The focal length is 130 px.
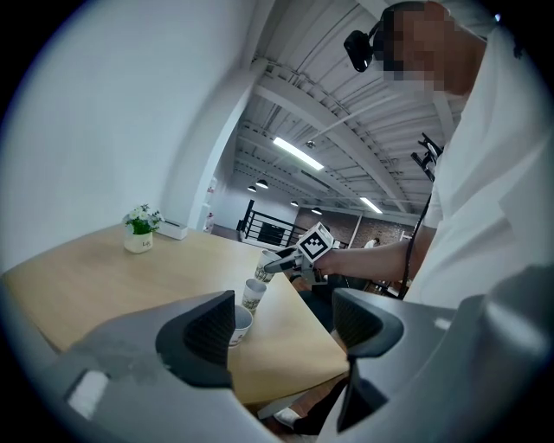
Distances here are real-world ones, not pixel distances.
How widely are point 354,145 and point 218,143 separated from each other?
1968mm

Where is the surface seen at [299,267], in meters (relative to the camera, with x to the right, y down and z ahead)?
(0.056, 0.119, 0.330)

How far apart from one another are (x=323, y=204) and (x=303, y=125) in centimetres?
313.0

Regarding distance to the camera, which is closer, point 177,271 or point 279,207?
point 177,271

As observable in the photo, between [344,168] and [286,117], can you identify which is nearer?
[286,117]

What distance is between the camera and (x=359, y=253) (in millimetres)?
304

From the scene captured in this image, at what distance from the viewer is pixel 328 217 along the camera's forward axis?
4.852m

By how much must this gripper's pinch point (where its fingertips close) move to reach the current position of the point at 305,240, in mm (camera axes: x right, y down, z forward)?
(57, -11, 198)

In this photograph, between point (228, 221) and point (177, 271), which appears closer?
point (177, 271)

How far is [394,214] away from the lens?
3.159 meters

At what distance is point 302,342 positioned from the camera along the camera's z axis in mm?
297

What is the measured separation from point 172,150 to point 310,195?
14.023ft

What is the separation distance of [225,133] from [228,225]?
3333 mm

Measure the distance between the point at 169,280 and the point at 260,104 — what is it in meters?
2.741

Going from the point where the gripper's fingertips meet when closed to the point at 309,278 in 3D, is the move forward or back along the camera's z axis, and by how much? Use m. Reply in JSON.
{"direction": "forward", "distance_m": 0.221}

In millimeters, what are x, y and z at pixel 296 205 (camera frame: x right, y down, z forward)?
(609, -586, 4432)

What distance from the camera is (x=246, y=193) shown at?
4.164 metres

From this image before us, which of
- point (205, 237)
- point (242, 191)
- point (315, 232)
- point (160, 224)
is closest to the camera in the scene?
point (315, 232)

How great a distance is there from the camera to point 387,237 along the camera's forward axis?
3.138 m

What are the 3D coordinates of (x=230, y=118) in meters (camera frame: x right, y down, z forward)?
(-0.492, -1.073, 1.085)

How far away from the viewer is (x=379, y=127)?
4.542 feet

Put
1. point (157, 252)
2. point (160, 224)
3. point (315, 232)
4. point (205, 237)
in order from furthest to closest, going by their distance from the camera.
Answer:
point (205, 237), point (160, 224), point (157, 252), point (315, 232)

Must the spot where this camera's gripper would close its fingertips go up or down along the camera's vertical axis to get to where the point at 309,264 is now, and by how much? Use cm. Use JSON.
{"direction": "down", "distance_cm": 5.1}

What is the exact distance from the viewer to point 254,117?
222.8 cm

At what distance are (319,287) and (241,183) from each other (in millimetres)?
3896

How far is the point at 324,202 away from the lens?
4.712 meters

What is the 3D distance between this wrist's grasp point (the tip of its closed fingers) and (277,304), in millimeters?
423
